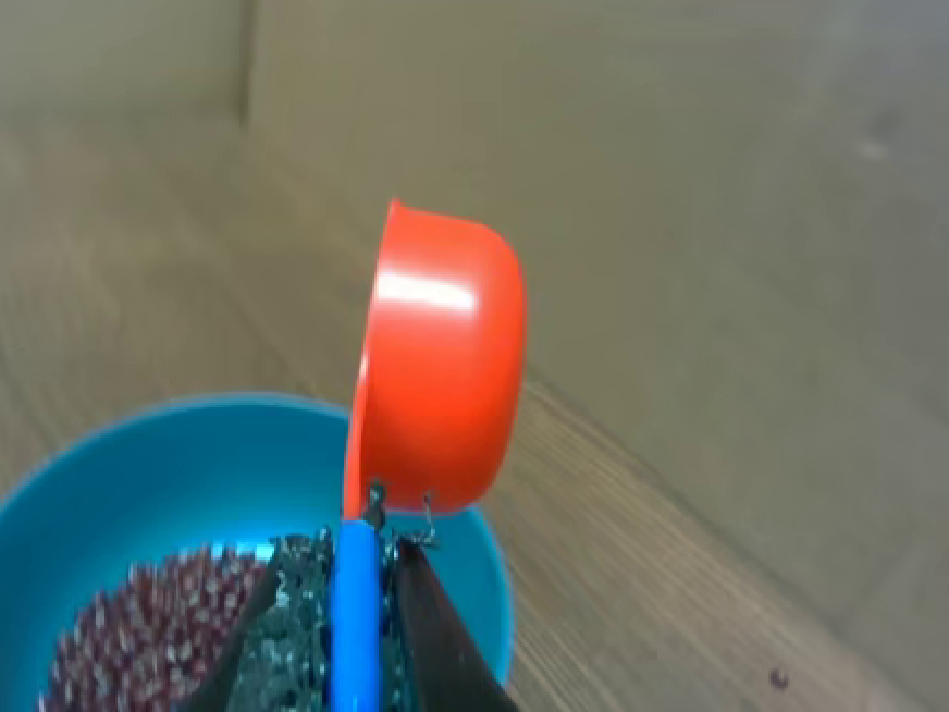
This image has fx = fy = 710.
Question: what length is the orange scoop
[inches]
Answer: 2.2 in

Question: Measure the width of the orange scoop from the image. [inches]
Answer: 1.1 in

